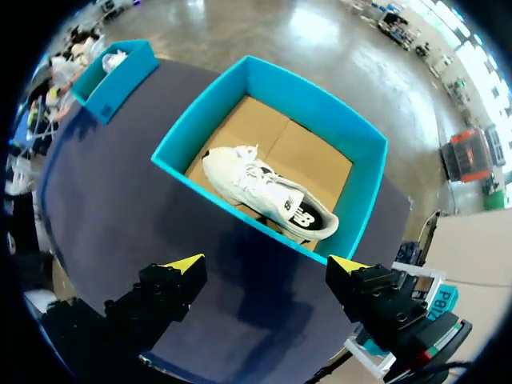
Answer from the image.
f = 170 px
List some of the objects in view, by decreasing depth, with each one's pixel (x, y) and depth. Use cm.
- brown cardboard sheet: [293, 151], 40.0 cm
- large teal box: [301, 100], 33.5 cm
- white sneaker: [237, 174], 29.5 cm

